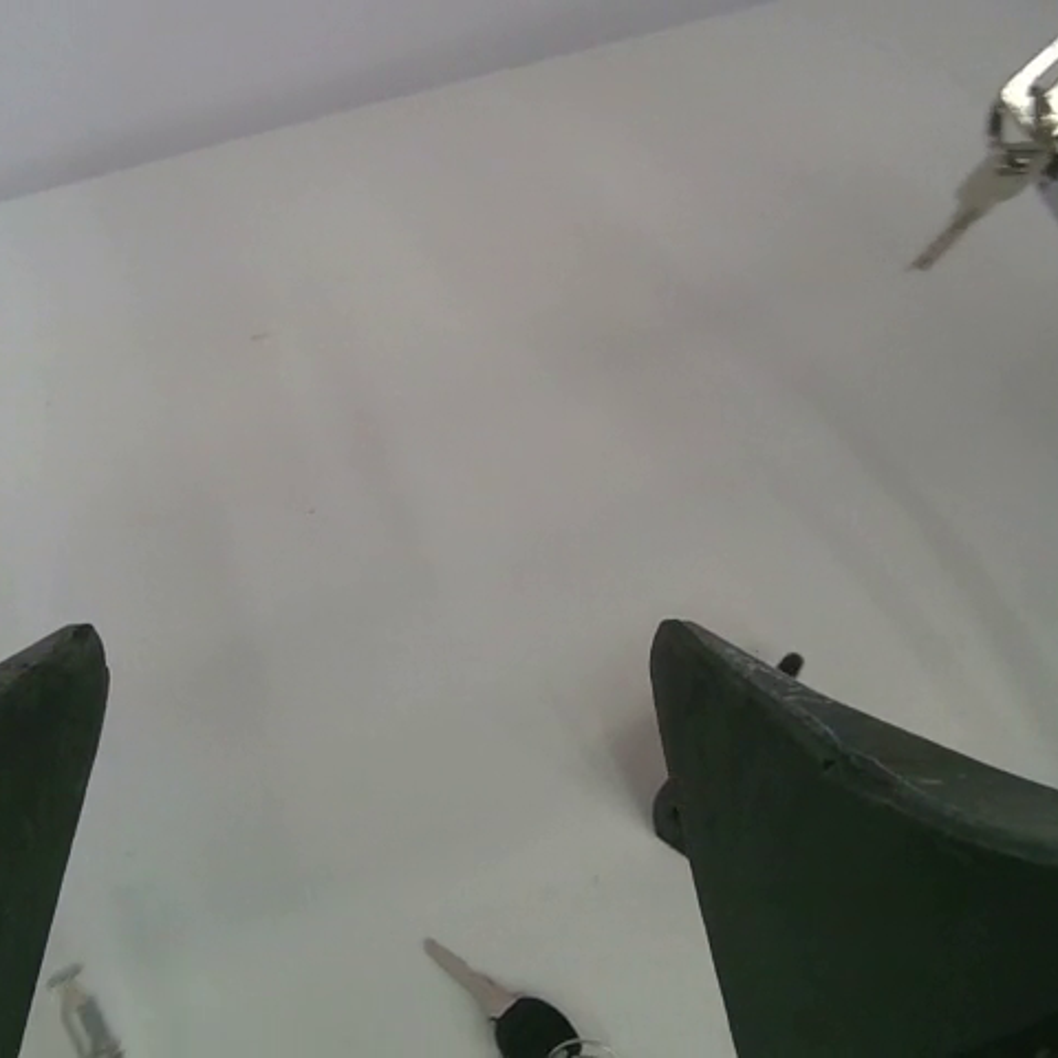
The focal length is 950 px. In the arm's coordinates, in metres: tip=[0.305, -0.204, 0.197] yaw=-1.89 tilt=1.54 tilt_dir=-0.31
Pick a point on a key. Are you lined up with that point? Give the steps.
Key: pixel (1006, 175)
Going straight down, the gripper lands at: (430, 947)
Offset right in the image: about 0.134 m
Offset up in the image: about 0.107 m
Image right, in the arm's axes = (cos(yaw), sin(yaw)) = (cos(-1.89), sin(-1.89)) = (-0.314, -0.949)
Image up, in the arm's axes = (-sin(yaw), cos(yaw)) = (0.949, -0.314)
Move = offset right * image right + offset up * image up = 0.134 * (-0.314, -0.949) + 0.107 * (0.949, -0.314) = (0.059, -0.161) m
Target = tip + move = (0.305, -0.204) + (0.059, -0.161) = (0.364, -0.365) m
Length of the move = sqrt(0.059^2 + (-0.161)^2) = 0.171 m
Lined up (within 0.02 m)? 0.171 >= 0.02, so no
